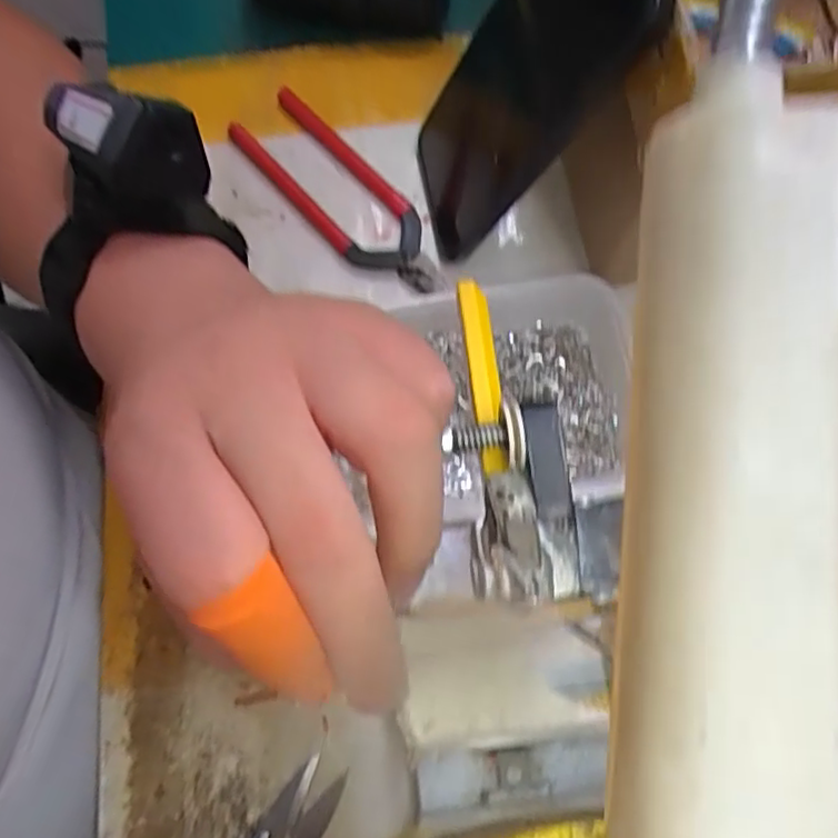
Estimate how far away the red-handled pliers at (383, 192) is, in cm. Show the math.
Edge pixels: (230, 123), (439, 289)
Physical size across the view ≈ 13.5 cm
Size in the image = √((439 − 230)² + (289 − 123)²) = 267 px
Focal length ≈ 740 px
Depth = focal length × physical size / size in the image = 740 × 13.5 / 267 = 37.4 cm
